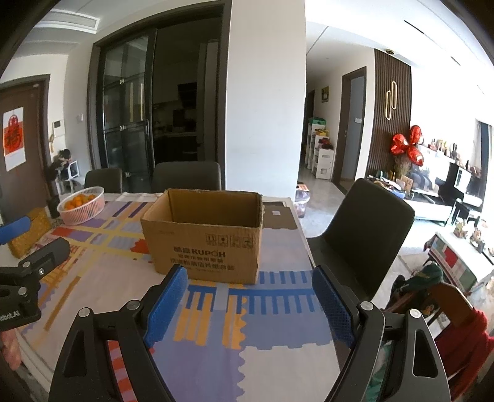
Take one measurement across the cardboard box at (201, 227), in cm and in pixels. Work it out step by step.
True size ≈ 20.3 cm
Opposite edges: (197, 279), (204, 190)
Size in pixels = sqrt((204 - 197)^2 + (279 - 190)^2) = 89 px
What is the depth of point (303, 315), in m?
0.32
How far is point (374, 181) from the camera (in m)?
1.95
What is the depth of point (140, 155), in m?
1.61
